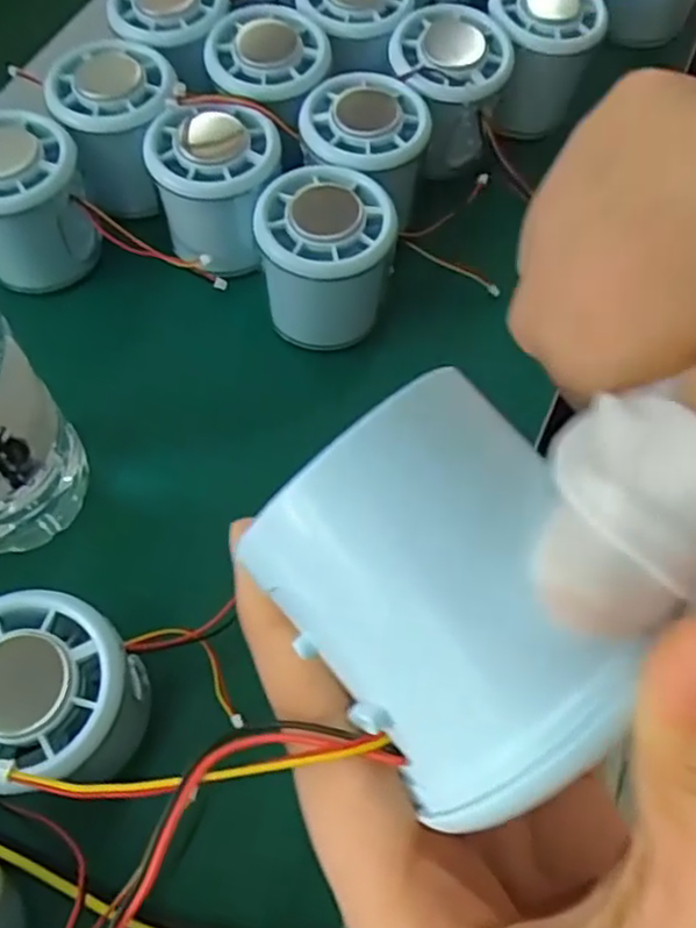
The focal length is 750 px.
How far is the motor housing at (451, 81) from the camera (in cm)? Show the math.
Edge pixels: (449, 4), (449, 179)
Real size ≈ 8.6 cm
Apparent size = 179 - 4 = 175 px
Depth = focal length * real size / apparent size = 750 * 8.6 / 175 = 36.9 cm
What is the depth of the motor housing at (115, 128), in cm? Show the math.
Edge pixels: (113, 38), (115, 216)
Real size ≈ 8.4 cm
Apparent size = sqrt((115 - 113)^2 + (216 - 38)^2) = 178 px
Depth = focal length * real size / apparent size = 750 * 8.4 / 178 = 35.4 cm
